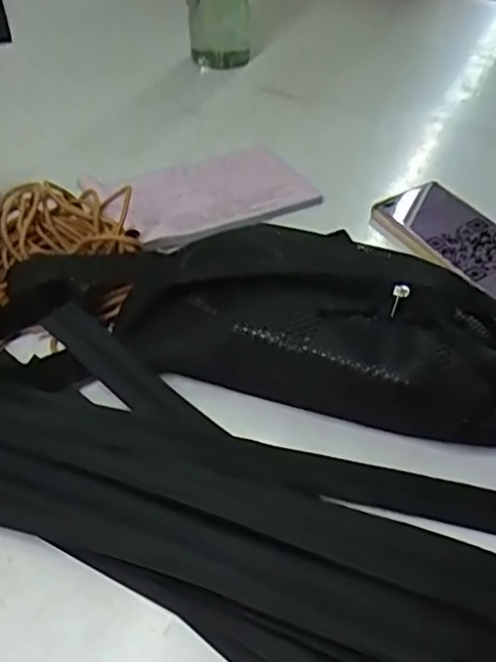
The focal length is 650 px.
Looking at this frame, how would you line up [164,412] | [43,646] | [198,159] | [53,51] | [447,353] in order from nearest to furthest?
1. [43,646]
2. [447,353]
3. [164,412]
4. [198,159]
5. [53,51]

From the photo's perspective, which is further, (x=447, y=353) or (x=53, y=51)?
(x=53, y=51)

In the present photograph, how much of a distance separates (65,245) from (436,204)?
314 millimetres

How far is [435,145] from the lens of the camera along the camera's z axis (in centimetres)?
67.9

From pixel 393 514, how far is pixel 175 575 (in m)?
0.130

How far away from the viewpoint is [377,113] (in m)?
0.720

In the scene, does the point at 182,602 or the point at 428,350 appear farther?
the point at 428,350

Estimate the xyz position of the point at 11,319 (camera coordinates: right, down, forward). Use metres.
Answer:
(-0.159, -0.007, 0.443)

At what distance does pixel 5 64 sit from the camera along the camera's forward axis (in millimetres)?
862

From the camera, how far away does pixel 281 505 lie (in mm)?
360

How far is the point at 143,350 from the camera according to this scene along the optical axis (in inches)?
17.31

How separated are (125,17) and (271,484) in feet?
2.593

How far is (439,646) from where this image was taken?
1.005 feet

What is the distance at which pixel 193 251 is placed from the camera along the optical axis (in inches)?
19.04

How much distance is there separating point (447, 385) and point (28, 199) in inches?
14.12

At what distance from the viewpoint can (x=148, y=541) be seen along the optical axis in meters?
0.343

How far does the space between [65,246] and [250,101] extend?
0.302 meters

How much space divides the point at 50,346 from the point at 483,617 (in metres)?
0.323

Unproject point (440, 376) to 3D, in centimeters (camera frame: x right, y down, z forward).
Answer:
(11.4, 2.8, 38.3)

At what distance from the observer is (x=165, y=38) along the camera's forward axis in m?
0.932

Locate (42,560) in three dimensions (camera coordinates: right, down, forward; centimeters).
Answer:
(-11.3, 12.7, 34.9)

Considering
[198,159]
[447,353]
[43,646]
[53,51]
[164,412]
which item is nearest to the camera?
[43,646]

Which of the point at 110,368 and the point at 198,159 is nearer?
the point at 110,368
